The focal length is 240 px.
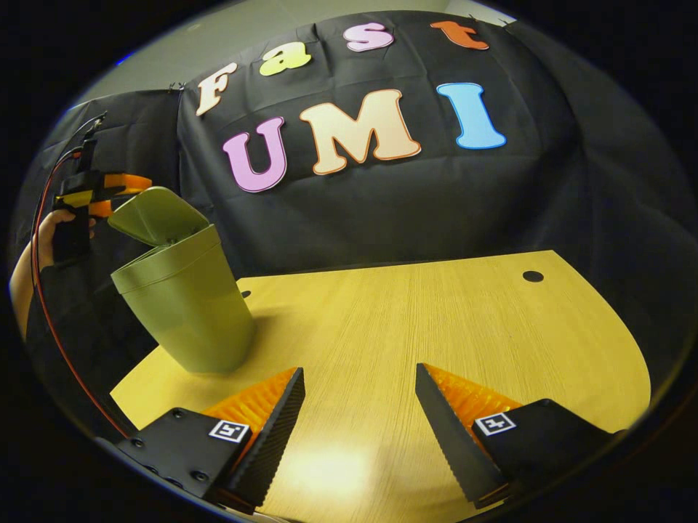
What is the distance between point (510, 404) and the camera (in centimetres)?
7.2

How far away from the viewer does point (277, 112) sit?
2.161ft

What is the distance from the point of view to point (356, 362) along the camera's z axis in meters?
0.333

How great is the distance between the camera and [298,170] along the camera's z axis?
0.719 metres

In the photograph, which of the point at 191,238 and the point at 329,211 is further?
the point at 329,211

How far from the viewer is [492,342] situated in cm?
29.5

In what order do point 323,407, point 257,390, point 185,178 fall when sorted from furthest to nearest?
1. point 185,178
2. point 323,407
3. point 257,390

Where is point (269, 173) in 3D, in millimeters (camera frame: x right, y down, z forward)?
(-272, -353, 748)

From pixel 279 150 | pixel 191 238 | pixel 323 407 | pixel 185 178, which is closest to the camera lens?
pixel 323 407

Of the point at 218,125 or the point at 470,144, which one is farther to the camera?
the point at 218,125

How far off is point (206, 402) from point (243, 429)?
358 mm

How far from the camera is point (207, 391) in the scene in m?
0.308

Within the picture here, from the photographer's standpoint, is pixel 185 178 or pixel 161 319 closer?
pixel 161 319

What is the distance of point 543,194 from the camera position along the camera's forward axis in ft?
1.718

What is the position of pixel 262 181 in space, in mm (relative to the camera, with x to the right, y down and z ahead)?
(-301, -329, 767)

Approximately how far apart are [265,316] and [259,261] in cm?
43.4

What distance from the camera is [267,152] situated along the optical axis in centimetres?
72.3

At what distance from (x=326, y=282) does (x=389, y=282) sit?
0.563ft

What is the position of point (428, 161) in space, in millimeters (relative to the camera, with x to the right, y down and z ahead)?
(222, -327, 601)

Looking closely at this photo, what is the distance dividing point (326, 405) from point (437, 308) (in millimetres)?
276

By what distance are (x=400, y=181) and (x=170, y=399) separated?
83.0cm

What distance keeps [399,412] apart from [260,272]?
2.688ft

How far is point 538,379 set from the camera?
20.0 centimetres
